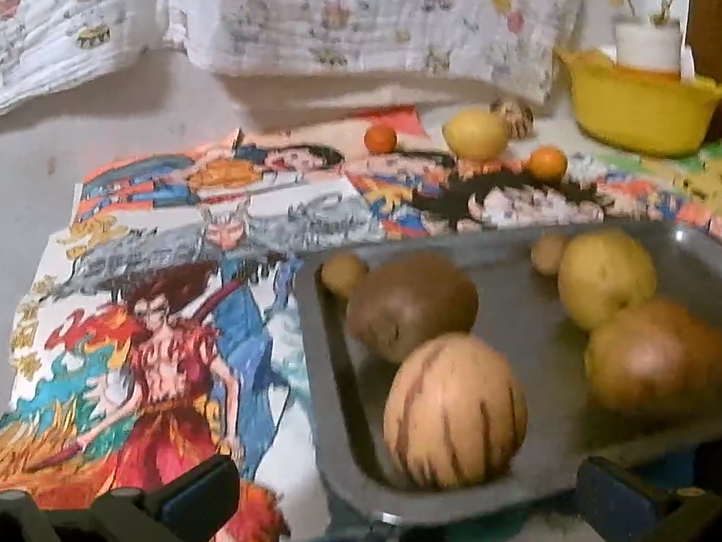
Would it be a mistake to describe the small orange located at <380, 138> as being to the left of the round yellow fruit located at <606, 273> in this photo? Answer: no
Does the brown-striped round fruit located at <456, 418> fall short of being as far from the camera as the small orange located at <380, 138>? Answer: yes
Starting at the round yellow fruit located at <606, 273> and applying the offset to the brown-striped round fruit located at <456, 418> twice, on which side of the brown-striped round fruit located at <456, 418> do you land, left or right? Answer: left
